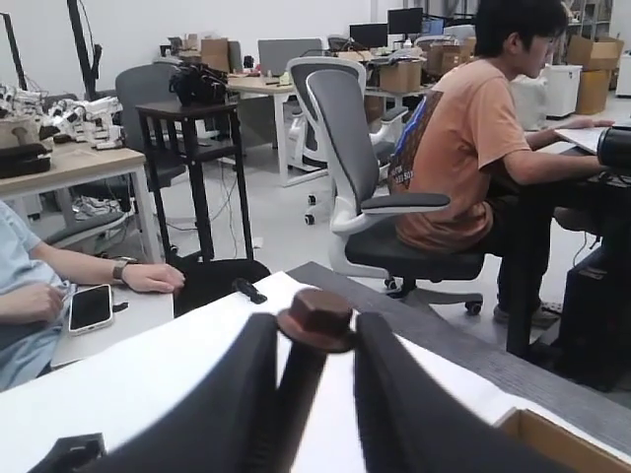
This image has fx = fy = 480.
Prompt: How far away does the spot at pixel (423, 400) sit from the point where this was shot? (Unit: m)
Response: Maybe 0.08 m.

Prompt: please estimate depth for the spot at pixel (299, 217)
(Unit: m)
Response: Around 3.03 m.

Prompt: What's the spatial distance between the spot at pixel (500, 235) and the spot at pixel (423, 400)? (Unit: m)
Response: 1.57 m

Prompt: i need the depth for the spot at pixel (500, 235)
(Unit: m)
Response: It's about 1.54 m away.

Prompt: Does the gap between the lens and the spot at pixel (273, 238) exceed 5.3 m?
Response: No

